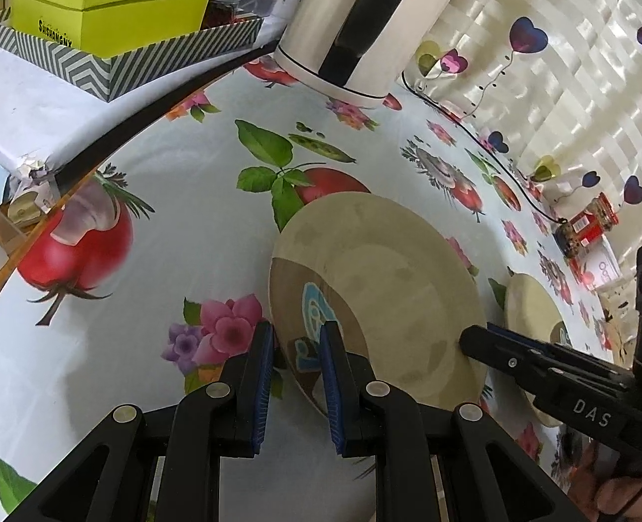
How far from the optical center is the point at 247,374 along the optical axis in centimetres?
8.6

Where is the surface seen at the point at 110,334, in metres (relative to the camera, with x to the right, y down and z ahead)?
(-0.086, 0.032, 0.103)

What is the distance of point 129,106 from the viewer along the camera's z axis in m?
0.174

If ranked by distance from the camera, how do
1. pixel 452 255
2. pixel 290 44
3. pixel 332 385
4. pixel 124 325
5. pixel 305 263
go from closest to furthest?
1. pixel 332 385
2. pixel 124 325
3. pixel 305 263
4. pixel 452 255
5. pixel 290 44

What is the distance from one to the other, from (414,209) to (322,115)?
0.117 meters

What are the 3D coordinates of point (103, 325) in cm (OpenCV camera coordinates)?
(-9.0, 2.8, 10.3)

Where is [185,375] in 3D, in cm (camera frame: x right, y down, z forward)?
(-5.5, 4.8, 11.1)

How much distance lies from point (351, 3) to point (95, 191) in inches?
10.15

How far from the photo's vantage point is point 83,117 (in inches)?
5.69

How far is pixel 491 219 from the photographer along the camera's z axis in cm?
31.2

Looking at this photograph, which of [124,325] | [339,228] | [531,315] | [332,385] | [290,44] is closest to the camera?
[332,385]

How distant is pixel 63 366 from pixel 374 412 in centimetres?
11.9

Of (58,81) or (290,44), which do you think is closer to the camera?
(58,81)

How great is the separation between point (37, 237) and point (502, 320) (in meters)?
0.325

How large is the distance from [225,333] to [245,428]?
6.7cm

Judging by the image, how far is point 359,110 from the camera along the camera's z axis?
0.971ft

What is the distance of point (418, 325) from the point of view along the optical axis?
0.170 metres

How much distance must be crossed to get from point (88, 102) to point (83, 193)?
0.096m

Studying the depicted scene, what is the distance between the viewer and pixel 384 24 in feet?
0.597

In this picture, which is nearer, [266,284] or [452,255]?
[266,284]

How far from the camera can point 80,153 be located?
0.493 ft

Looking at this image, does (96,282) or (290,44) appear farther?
(290,44)

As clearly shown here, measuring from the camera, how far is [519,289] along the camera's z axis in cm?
23.8
